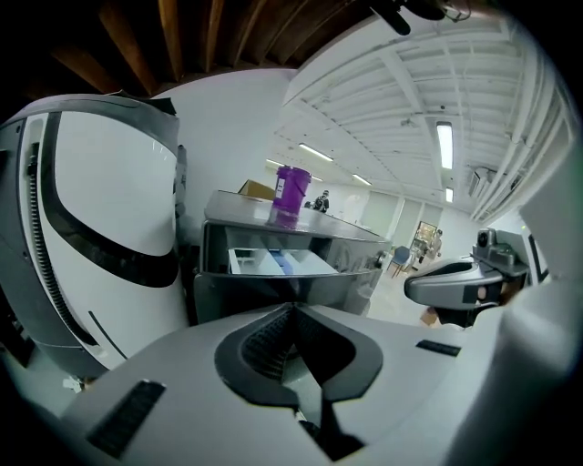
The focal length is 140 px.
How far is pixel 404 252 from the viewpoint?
3.121 metres

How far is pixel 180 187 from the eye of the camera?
0.839m

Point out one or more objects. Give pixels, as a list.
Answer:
- drawer [271,262]

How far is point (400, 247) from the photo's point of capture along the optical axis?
3.249 meters

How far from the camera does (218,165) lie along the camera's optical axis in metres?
1.250

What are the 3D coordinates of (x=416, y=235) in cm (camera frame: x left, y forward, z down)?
(-482.1, 420.3, 4.9)

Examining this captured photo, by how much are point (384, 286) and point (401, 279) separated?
1033 millimetres

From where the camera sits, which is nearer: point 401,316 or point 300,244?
point 300,244

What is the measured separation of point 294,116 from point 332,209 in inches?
183.40

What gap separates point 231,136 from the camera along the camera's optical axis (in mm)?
1191

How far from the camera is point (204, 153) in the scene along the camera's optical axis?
1121mm

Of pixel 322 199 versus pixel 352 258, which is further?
pixel 322 199

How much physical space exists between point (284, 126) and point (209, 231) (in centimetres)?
385.2

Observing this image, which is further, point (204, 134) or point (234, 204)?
point (204, 134)

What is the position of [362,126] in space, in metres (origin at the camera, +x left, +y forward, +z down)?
(-1.362, 2.070, -2.095)

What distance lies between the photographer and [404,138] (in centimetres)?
183.1

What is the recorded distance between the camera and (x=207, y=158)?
3.800 feet

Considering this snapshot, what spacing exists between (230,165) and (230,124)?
17.24 inches
